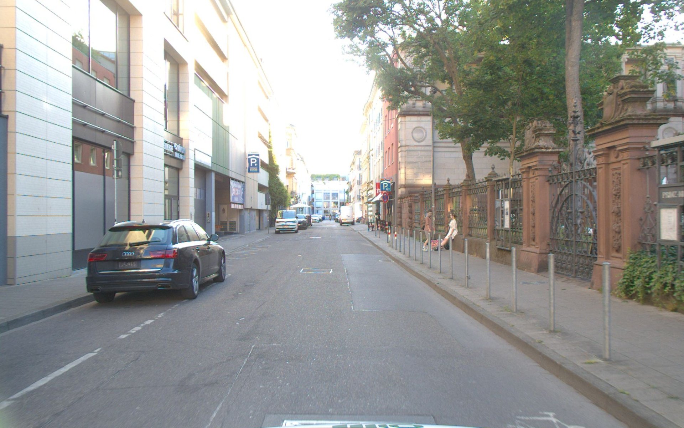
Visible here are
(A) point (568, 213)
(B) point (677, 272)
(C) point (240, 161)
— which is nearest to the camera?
(B) point (677, 272)

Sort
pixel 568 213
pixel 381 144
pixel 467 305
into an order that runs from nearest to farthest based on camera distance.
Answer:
1. pixel 467 305
2. pixel 568 213
3. pixel 381 144

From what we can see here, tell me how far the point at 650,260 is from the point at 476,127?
13.1m

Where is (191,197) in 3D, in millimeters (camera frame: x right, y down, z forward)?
(-7446, -578, 27460)

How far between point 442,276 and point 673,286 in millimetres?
6244

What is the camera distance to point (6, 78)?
1226 cm

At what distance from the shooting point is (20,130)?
12.4 m

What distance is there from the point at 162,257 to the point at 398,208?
32.4m

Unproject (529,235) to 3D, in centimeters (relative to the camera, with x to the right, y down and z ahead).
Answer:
(458, 60, 1453)

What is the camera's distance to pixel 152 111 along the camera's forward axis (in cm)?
2163

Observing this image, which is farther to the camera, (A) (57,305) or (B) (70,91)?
(B) (70,91)

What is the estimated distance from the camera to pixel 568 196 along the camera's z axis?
41.3 ft

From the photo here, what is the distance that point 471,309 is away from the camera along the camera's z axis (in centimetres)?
960

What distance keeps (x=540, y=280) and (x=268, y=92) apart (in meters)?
55.1

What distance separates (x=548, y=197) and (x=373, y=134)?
52000 mm

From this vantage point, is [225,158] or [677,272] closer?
[677,272]

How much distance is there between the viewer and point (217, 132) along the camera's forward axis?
116ft

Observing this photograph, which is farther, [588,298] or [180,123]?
[180,123]

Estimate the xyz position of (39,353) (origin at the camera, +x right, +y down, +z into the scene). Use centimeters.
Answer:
(-361, 159, 675)

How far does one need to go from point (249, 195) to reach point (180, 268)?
38.4m

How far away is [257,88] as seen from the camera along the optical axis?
175 ft

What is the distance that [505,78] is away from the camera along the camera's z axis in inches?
813

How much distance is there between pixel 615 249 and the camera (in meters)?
10.3
